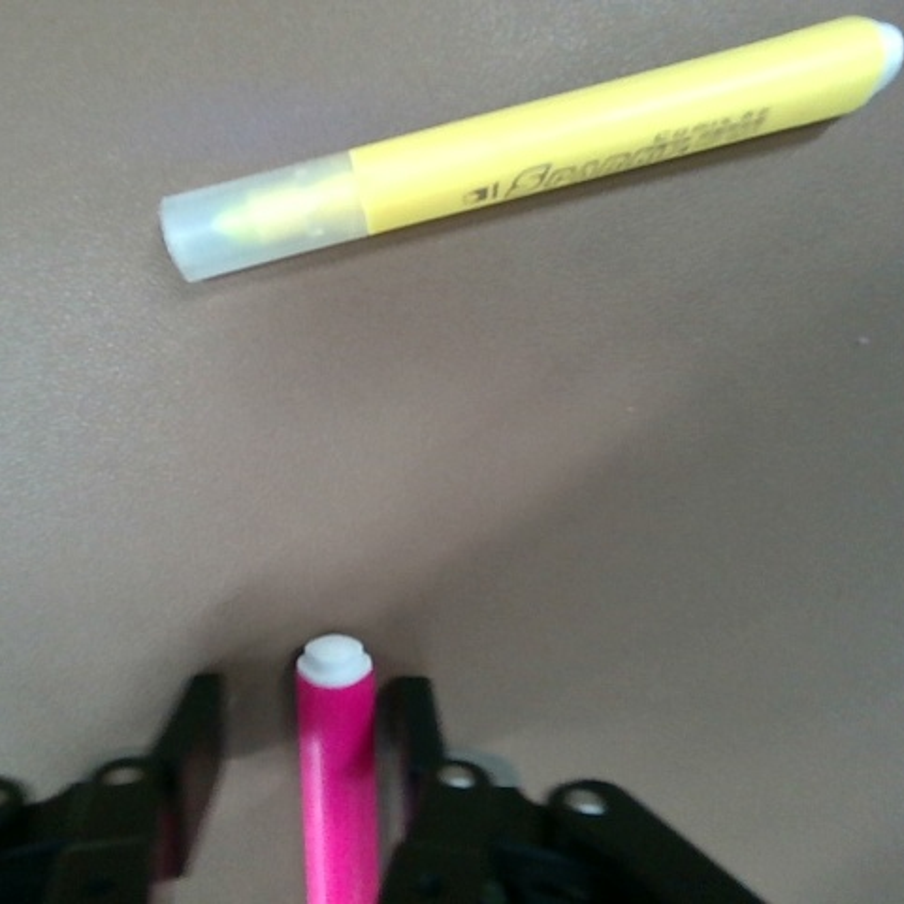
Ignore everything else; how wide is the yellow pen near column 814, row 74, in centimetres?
1.5 cm
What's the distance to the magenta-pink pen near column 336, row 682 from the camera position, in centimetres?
Maybe 14.3 cm.
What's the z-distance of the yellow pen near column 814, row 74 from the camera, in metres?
Looks like 0.124 m.
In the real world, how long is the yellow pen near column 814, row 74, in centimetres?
Maybe 13.1 cm.
